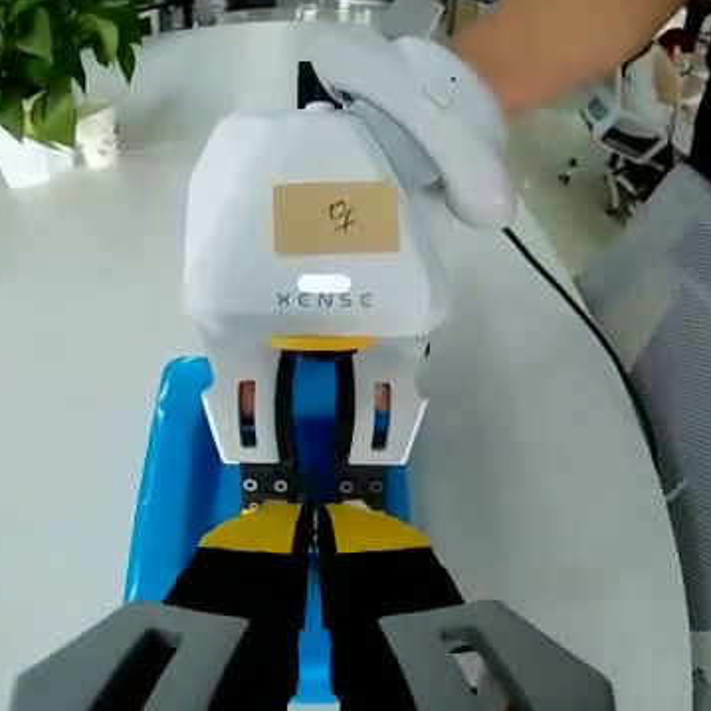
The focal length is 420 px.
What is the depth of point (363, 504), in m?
0.16
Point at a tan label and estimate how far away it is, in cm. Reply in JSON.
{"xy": [335, 214], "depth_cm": 8.3}
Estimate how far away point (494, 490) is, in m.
0.22
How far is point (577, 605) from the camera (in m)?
0.16
